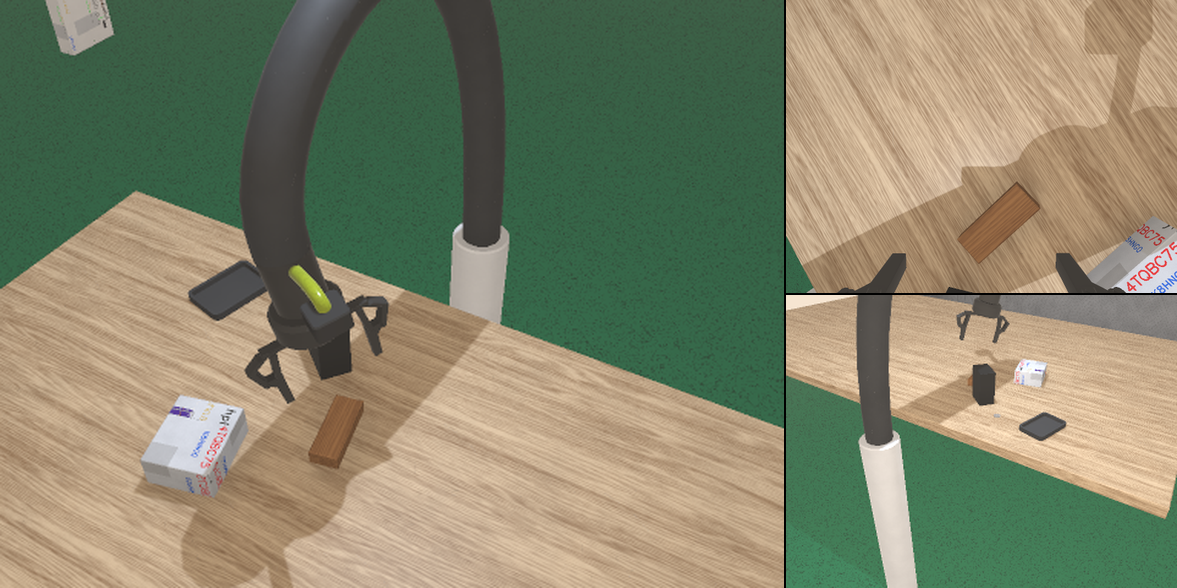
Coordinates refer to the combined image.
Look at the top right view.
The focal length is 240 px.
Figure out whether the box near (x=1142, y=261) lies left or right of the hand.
Right!
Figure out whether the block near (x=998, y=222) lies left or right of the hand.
Pretty sure it's right.
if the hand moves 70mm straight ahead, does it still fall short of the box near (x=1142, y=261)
no
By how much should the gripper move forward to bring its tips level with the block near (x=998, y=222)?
0.099m in the pointing direction.
